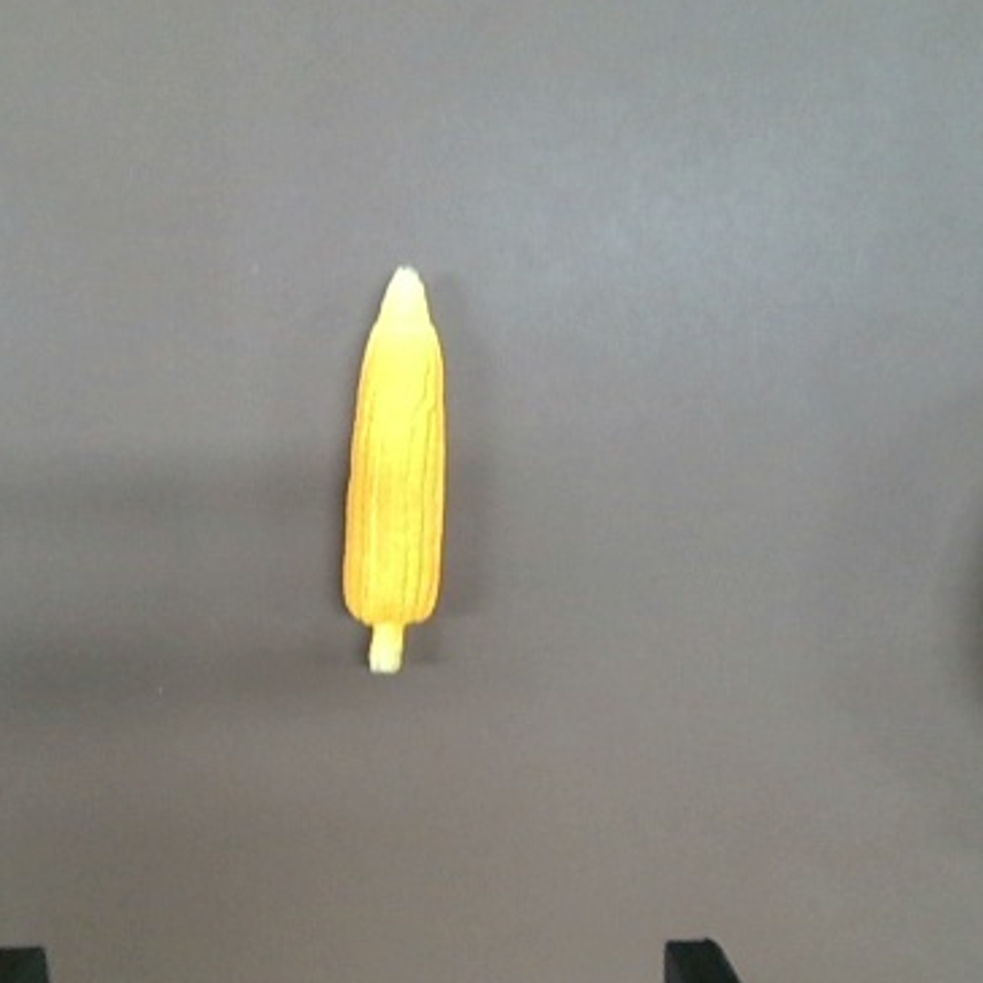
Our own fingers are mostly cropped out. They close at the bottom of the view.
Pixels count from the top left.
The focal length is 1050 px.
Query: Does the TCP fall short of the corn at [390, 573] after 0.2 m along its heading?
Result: Yes.
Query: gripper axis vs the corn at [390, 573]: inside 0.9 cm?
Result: No.
